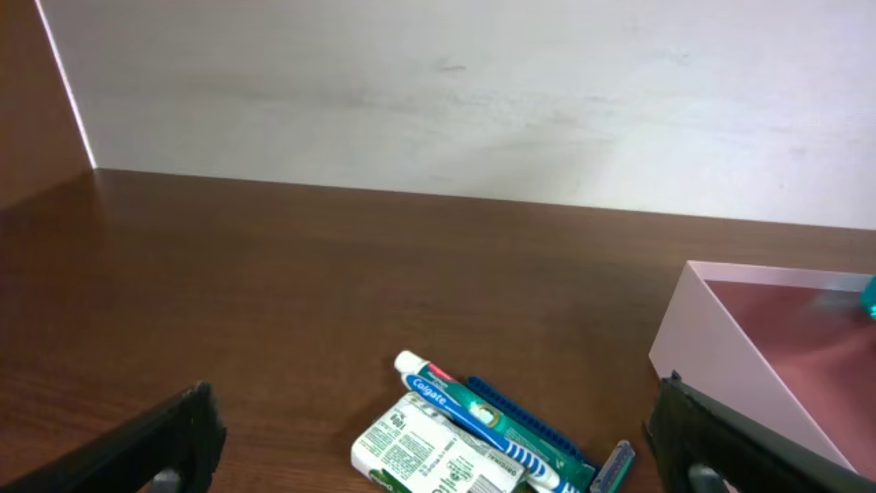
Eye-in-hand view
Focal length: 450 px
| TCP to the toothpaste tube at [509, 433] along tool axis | 12.4cm. |
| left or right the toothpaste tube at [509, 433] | Right. |
